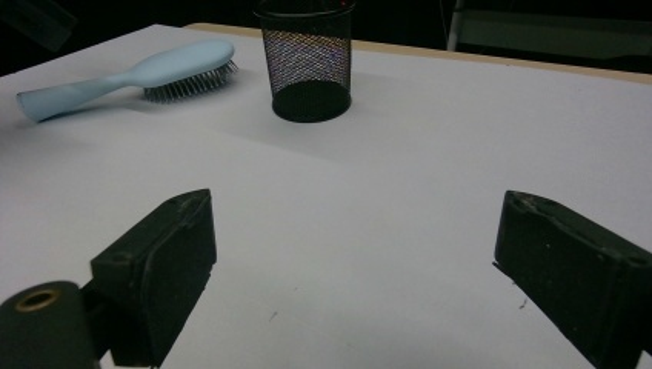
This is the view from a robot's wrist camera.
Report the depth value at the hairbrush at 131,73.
The camera is 36.1cm from the hairbrush at 131,73.
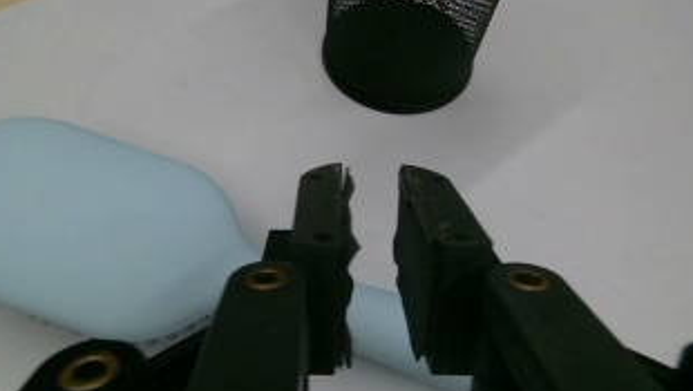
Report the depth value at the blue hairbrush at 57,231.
The camera is 16.3cm from the blue hairbrush at 57,231.
